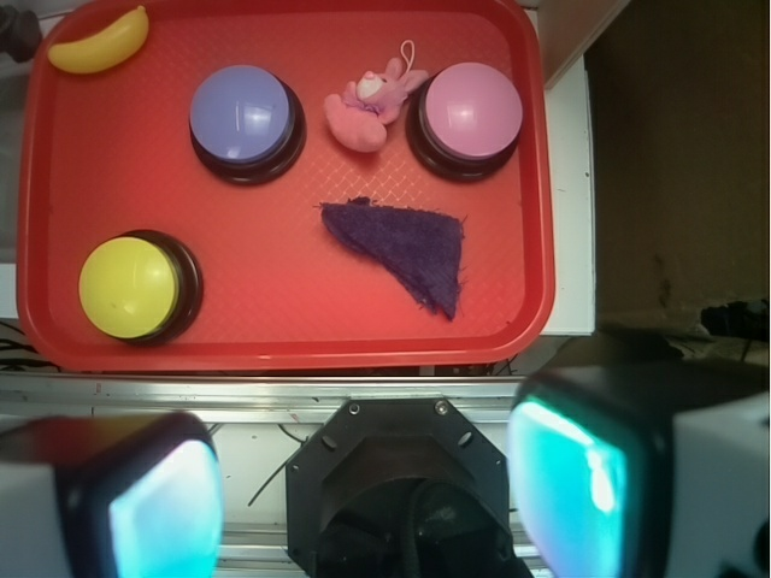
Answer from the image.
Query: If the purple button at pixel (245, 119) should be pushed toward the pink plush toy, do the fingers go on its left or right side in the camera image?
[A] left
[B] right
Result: A
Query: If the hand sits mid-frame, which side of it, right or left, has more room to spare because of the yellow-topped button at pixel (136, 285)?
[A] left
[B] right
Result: B
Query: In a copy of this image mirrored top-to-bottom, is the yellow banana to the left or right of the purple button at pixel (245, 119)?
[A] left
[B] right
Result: A
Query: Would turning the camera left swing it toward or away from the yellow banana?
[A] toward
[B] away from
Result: A
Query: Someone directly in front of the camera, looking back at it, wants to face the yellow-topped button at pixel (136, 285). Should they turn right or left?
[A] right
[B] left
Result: A
